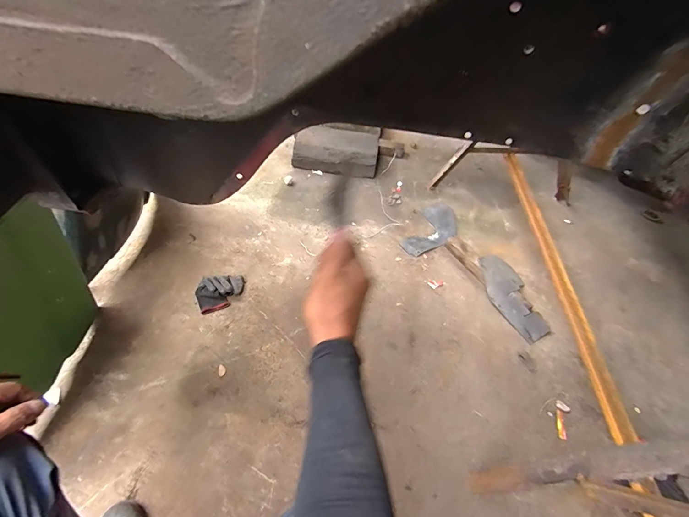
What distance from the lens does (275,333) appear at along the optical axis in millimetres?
953

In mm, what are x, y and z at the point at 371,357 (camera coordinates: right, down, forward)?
(73, 269, 963)

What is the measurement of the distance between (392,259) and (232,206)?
0.601 meters

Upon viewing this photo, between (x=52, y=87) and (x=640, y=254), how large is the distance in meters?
1.580

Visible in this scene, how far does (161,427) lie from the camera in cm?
77.2

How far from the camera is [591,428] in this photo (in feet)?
2.754

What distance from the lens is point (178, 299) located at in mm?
1006

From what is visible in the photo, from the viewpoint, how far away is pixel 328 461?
0.977ft

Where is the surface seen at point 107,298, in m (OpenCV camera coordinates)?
(-0.656, 0.110, 0.986)

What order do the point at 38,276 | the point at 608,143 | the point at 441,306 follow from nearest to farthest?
the point at 608,143 < the point at 38,276 < the point at 441,306

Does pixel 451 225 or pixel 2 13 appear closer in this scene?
pixel 2 13

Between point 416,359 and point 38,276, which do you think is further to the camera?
point 416,359

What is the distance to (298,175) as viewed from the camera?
1.460 meters

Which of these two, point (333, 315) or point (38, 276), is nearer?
point (333, 315)

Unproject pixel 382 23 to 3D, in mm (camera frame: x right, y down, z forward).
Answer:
(9, -58, 87)

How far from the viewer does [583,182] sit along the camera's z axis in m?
1.529

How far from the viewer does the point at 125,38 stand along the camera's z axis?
0.098 meters

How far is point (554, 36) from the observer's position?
25.6cm

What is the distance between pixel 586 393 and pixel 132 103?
1090 millimetres

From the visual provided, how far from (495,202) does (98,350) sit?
4.659 ft

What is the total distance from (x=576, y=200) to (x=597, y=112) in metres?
1.346

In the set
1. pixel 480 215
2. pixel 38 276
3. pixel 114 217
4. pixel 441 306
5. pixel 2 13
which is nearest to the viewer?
pixel 2 13

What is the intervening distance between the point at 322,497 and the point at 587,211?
1.526 m
